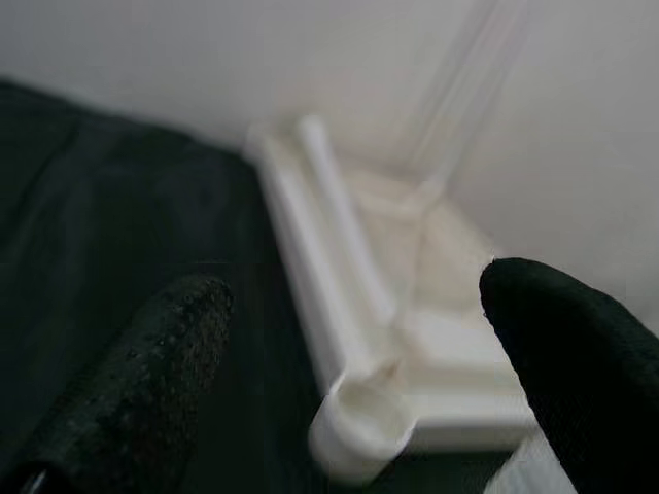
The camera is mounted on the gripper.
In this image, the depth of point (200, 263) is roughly 36.7 cm.
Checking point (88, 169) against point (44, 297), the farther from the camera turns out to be point (88, 169).
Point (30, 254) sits 29.3 cm from the camera.
